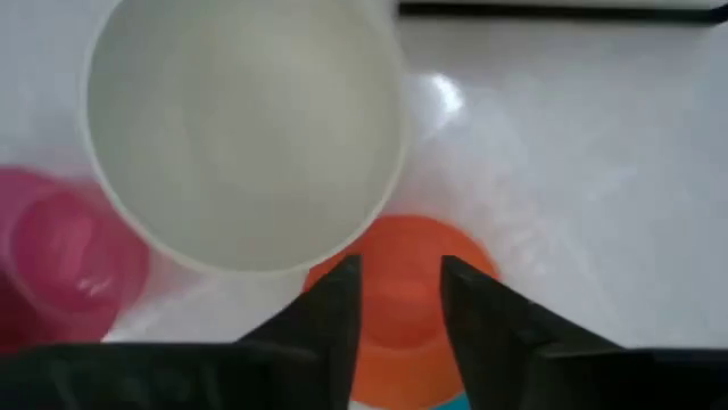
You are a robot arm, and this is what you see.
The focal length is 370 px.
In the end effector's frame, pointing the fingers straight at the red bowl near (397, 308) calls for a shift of 0.010 m to the right and 0.092 m down.
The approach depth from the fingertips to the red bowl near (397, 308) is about 0.106 m.
